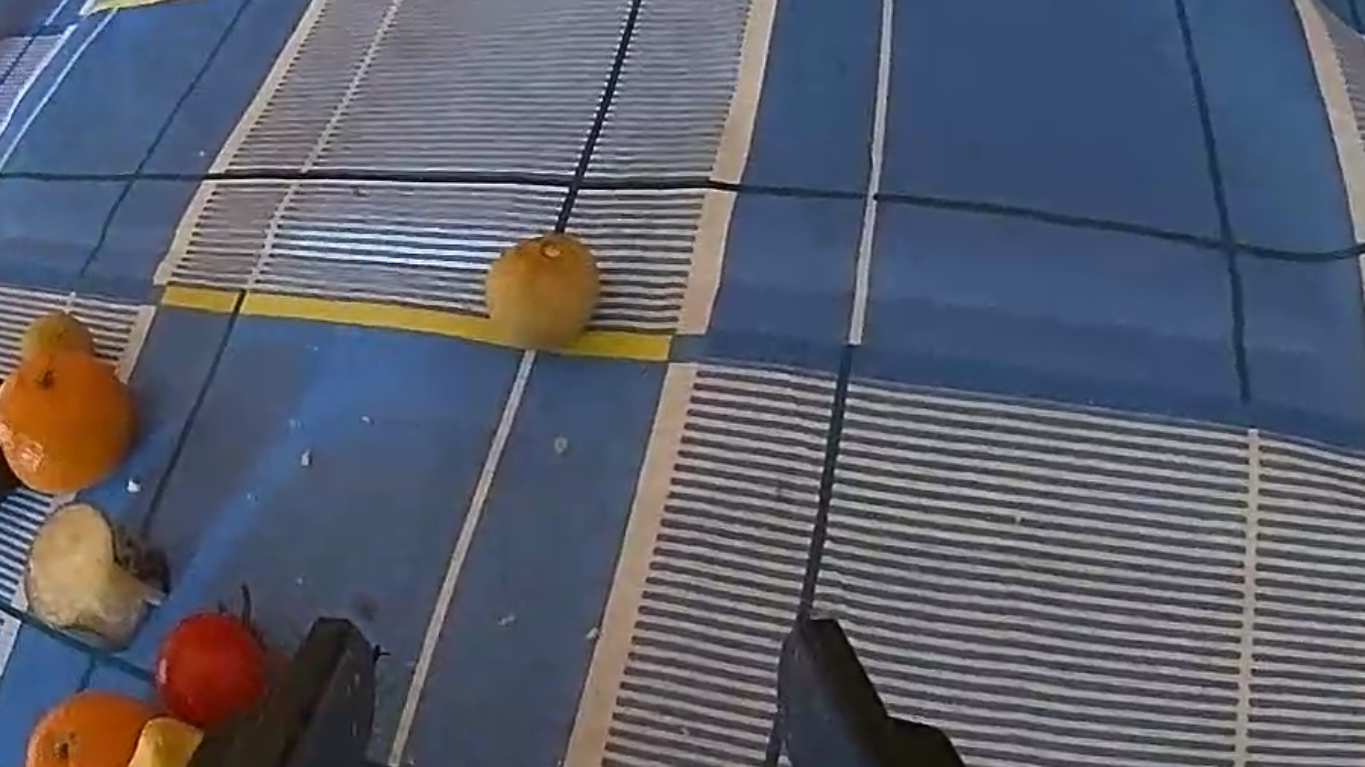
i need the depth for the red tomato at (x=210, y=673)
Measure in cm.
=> 18.8 centimetres
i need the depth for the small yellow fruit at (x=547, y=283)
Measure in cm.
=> 21.4 centimetres
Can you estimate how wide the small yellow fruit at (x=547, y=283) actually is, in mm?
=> 26 millimetres
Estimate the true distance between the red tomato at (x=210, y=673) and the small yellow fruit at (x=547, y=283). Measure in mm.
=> 117 millimetres
